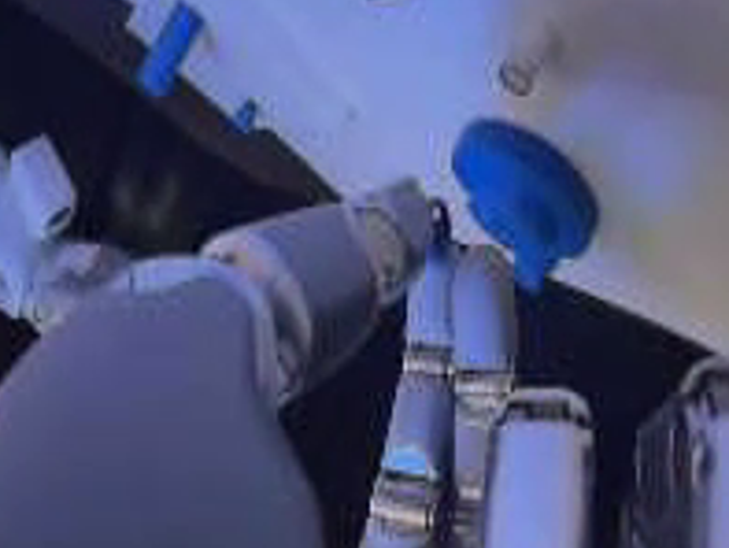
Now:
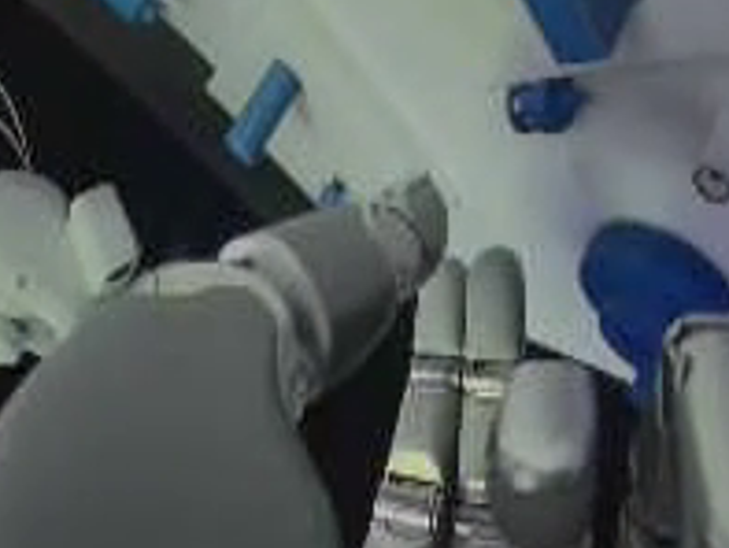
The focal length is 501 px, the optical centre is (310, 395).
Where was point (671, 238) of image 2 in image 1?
[526, 133]
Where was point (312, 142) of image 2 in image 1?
[220, 65]
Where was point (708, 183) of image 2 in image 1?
[512, 78]
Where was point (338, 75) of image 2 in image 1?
[233, 7]
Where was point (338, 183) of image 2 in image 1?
[252, 104]
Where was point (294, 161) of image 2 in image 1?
[206, 81]
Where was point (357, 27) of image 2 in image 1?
out of view
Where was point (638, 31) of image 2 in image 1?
out of view
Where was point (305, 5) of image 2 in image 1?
out of view
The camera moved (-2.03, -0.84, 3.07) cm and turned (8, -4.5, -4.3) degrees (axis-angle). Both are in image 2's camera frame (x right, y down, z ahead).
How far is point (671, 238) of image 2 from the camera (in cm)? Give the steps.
Same point in image 1: (526, 133)
Lens distortion: too large to triangulate
Depth ≈ 12.4 cm
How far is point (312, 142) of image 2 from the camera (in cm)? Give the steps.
Same point in image 1: (220, 65)
Lens distortion: too large to triangulate
Depth ≈ 24.4 cm
